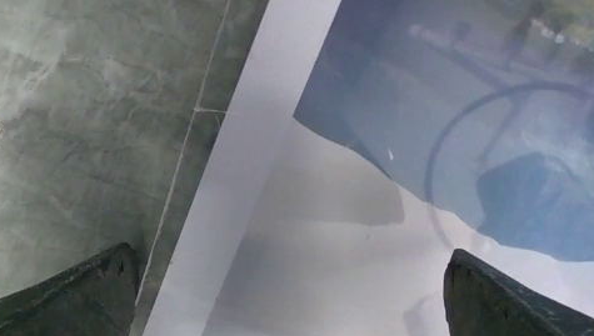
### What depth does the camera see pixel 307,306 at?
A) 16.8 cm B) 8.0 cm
A

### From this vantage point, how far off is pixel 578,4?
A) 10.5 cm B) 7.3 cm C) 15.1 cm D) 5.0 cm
C

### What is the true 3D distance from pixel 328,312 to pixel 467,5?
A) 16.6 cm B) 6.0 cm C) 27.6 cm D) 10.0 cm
D

